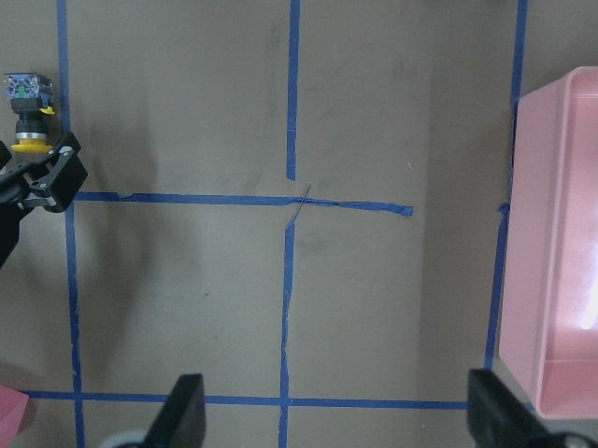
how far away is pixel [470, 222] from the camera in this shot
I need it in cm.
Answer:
It's about 47.8 cm away.
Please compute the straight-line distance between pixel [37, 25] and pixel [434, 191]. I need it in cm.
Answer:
My estimate is 45.2 cm.
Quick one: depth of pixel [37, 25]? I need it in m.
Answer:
It's roughly 0.446 m from the lens.
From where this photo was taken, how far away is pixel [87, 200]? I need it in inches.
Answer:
The camera is 18.7 in from pixel [87, 200].
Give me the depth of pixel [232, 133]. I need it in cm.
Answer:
46.3 cm, roughly.
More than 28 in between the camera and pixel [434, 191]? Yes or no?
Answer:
no
